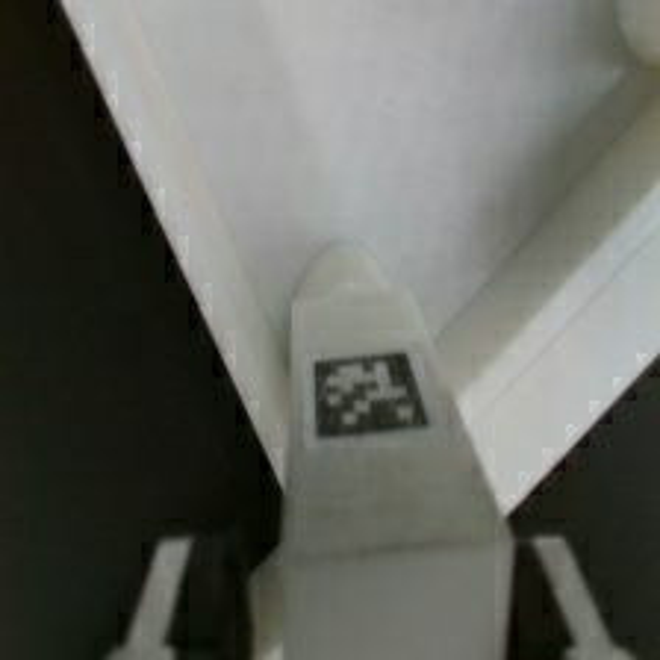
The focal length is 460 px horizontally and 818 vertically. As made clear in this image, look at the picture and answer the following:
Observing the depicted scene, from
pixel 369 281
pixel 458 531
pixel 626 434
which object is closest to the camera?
pixel 458 531

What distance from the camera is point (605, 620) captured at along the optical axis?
0.603ft

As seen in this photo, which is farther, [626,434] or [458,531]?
[626,434]

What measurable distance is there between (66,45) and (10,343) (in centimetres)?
5.5

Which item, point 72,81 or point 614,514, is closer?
point 72,81

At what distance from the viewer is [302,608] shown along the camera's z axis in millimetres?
68

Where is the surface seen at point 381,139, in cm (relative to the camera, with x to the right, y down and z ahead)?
(1.4, -3.2, 14.3)

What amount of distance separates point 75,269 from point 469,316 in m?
0.123

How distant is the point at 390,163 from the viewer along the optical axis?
144mm

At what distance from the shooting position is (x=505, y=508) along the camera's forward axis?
0.457 feet

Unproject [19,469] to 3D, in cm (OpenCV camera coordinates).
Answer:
(-10.3, 2.7, 15.2)

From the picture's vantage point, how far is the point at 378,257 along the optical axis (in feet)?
0.490

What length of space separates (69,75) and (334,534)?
11.4cm

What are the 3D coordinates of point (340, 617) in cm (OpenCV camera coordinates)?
(0.1, 2.4, 6.9)

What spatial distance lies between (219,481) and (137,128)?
75 mm

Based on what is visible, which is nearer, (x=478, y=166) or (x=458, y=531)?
(x=458, y=531)

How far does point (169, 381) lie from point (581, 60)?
0.141 meters

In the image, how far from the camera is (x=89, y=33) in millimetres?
106

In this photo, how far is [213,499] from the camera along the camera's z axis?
16.0 centimetres

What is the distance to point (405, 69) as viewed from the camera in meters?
0.140

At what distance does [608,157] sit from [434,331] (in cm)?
6.1

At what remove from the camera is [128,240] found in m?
0.142

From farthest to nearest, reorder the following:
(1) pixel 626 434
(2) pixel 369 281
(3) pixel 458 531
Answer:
(1) pixel 626 434
(2) pixel 369 281
(3) pixel 458 531
